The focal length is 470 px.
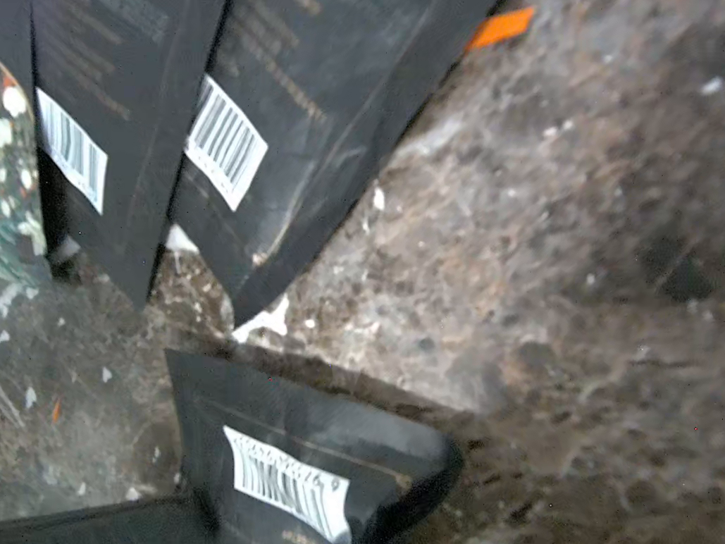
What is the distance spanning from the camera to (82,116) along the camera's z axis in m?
0.12

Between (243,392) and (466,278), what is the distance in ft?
0.18

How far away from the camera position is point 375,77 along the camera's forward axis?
0.09m

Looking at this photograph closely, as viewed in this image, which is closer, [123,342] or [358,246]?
[358,246]

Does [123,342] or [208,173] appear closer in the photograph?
[208,173]

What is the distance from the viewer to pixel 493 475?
0.275 feet

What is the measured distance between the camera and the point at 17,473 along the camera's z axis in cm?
16.6

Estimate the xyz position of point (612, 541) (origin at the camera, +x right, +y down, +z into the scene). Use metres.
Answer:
(0.040, 0.041, 0.076)

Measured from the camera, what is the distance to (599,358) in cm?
7.4

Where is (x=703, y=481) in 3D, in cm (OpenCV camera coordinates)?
(5.0, 2.9, 6.9)

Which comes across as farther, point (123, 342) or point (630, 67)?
point (123, 342)

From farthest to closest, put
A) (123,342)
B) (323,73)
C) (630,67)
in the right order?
(123,342)
(323,73)
(630,67)

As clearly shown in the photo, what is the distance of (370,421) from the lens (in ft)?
0.30

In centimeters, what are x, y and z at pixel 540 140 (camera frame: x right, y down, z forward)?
(2.8, -1.9, 7.6)

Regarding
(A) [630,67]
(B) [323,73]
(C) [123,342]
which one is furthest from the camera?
(C) [123,342]

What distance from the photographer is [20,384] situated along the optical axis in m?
0.16

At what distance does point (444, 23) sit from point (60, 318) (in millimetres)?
133

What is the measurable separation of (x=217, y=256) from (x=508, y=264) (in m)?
0.06

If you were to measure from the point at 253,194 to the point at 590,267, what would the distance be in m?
0.07

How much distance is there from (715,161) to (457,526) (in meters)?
0.07

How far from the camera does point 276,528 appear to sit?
0.10 meters

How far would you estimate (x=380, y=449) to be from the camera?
91 millimetres

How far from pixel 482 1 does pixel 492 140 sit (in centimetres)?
2.0
